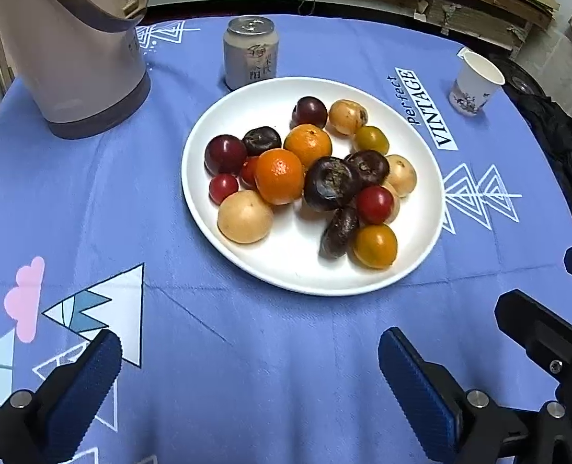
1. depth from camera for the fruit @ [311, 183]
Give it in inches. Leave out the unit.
10.1
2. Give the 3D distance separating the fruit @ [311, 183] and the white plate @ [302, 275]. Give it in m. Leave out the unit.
0.075
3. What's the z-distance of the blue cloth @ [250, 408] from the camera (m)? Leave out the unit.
0.222
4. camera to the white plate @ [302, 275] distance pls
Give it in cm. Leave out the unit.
26.4
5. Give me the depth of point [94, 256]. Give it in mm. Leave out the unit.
261
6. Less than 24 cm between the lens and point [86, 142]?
nope
